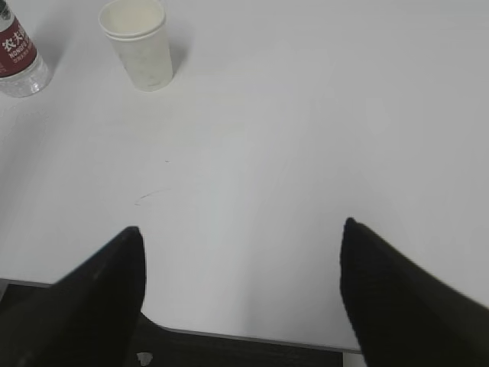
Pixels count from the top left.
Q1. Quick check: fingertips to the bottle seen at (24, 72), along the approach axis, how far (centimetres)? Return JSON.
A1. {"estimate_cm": 37}

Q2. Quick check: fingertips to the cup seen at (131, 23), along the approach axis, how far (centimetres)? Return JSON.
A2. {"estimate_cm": 38}

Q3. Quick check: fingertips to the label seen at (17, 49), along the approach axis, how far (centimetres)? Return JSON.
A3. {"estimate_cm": 36}

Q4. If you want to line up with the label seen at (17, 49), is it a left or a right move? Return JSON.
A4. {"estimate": "left"}

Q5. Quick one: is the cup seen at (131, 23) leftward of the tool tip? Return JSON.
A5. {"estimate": true}

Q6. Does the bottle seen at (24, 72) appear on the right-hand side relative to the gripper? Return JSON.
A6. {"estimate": false}

